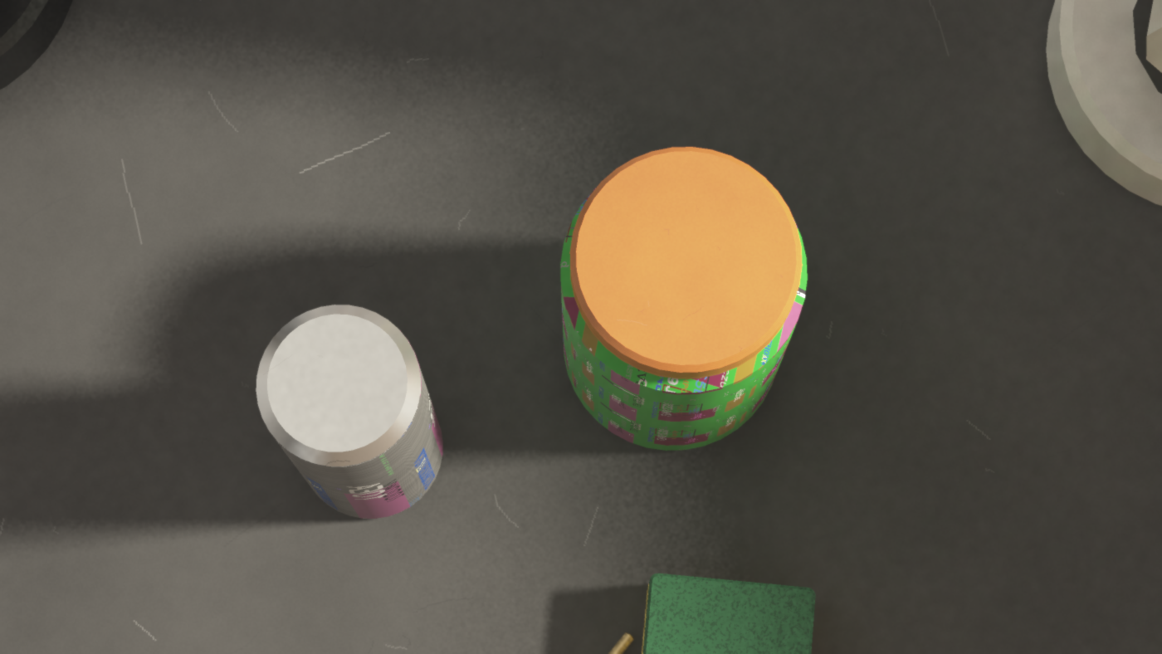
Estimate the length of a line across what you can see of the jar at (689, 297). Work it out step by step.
Real span ~ 7.9 cm
Endpoints: (562, 303), (804, 293)
Apparent span = sqrt((804 - 562)**2 + (303 - 293)**2) = 242 px
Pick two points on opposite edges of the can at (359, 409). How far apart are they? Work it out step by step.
Real span ~ 5.1 cm
Endpoints: (275, 438), (426, 387)
Apparent span = sqrt((426 - 275)**2 + (438 - 387)**2) = 159 px
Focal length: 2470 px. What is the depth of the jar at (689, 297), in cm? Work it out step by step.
Distance = focal length * real span / apparent span = 2470 * 7.9 / 242 = 80.6 cm
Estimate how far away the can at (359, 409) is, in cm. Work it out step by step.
Distance = focal length * real span / apparent span = 2470 * 5.1 / 159 = 79.2 cm
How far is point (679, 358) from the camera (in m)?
0.783
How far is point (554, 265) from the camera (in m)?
0.937
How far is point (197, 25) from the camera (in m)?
0.957
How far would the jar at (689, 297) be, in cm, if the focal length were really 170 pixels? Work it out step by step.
Distance = focal length * real span / apparent span = 170 * 7.9 / 242 = 5.5 cm
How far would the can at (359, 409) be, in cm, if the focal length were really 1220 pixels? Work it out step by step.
Distance = focal length * real span / apparent span = 1220 * 5.1 / 159 = 39.1 cm
